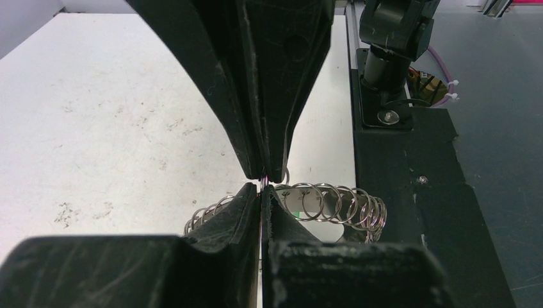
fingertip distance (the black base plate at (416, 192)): 0.26 meters
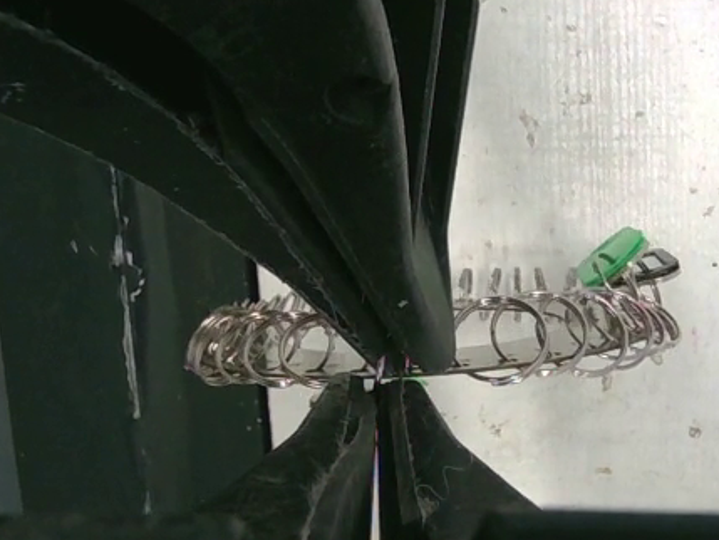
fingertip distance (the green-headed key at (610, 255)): 0.19 meters
